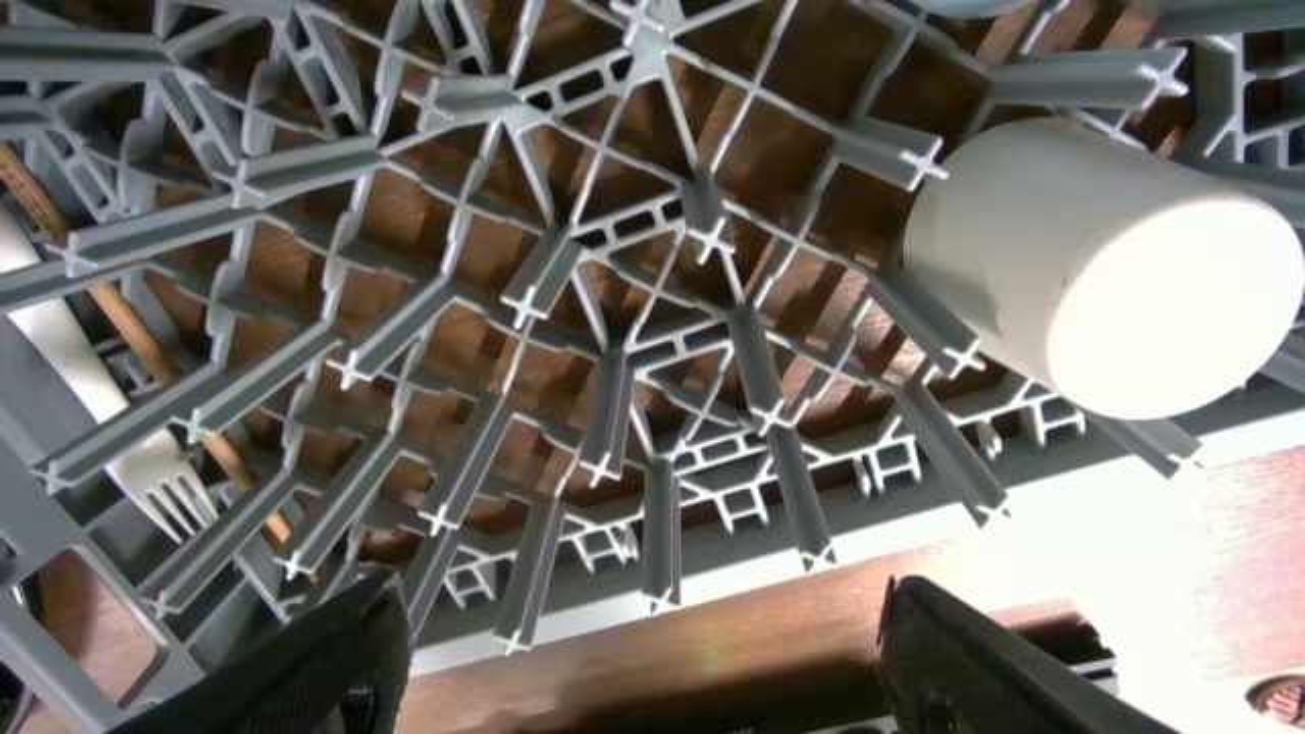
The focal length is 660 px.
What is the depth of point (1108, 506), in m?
0.303
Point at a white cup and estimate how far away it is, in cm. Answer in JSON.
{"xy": [1093, 266], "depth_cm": 15.1}
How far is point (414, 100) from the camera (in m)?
0.227
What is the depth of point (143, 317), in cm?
26.4
